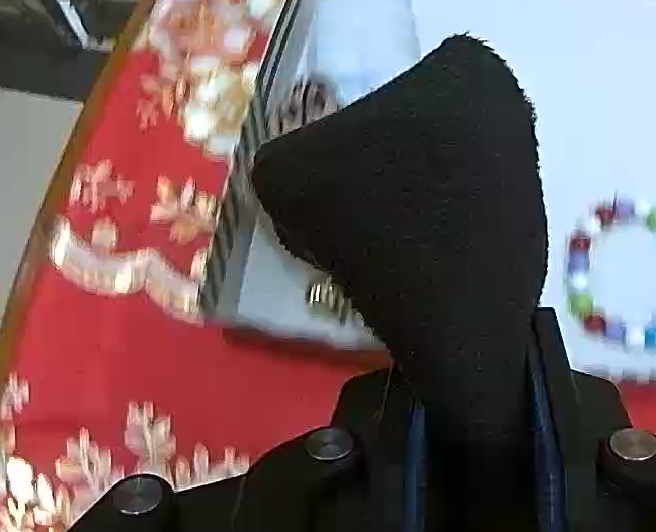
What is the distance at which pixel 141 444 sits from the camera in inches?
10.00

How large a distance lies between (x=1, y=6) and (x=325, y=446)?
60.67 inches

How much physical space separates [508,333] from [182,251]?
205 millimetres

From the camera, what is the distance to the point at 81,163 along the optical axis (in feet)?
0.926

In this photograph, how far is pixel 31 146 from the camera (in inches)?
50.96

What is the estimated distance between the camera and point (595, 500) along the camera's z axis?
0.071 m

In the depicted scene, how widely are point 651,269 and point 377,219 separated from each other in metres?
0.204

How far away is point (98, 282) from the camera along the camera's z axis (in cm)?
27.2

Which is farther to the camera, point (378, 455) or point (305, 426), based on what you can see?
point (305, 426)

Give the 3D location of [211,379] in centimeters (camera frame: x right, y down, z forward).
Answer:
(-5.1, 4.8, 26.0)

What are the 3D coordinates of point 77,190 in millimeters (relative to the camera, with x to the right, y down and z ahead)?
(-120, -31, 277)

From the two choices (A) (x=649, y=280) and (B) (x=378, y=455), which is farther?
(A) (x=649, y=280)

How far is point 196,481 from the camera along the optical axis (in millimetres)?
247

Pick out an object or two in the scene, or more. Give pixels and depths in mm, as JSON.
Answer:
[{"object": "red brocade cloth", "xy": [96, 389], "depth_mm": 261}]

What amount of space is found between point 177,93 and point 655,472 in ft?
0.925

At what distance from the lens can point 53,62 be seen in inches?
52.78

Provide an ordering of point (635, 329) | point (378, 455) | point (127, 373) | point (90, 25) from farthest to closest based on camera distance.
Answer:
point (90, 25), point (127, 373), point (635, 329), point (378, 455)

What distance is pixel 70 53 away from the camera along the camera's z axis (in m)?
1.344
